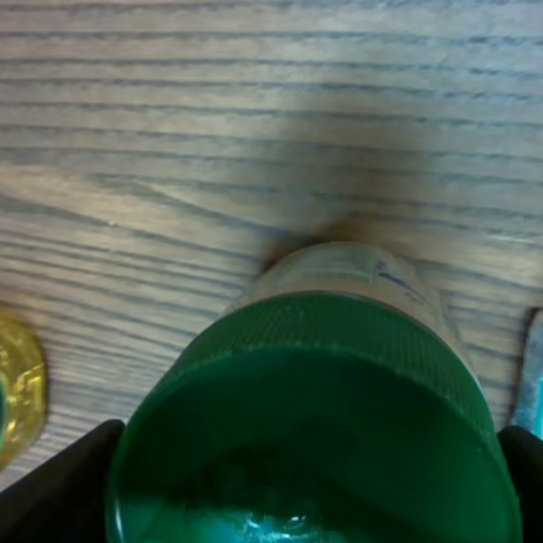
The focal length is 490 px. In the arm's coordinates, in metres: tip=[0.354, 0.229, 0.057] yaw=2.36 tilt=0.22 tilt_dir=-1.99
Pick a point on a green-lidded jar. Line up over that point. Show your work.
Green-lidded jar: at (308, 438)
Spot straight below the gripper: (324, 449)
Error right in the picture ≈ -0.001 m
Error up in the picture ≈ 0.016 m
Picture right, in the arm's axes = (cos(yaw), sin(yaw)) = (cos(2.36), sin(2.36)) = (-0.710, 0.704)
Picture up, in the arm's axes = (-sin(yaw), cos(yaw)) = (-0.704, -0.710)
Move = error right × picture right + error up × picture up = -0.001 × (-0.710, 0.704) + 0.016 × (-0.704, -0.710) = (-0.011, -0.012) m
Target = tip + move = (0.354, 0.229) + (-0.011, -0.012) = (0.343, 0.217) m
Length of the move = √((-0.011)² + (-0.012)²) = 0.016 m
Lined up before moving (within 0.02 m)? 0.016 < 0.02, so yes
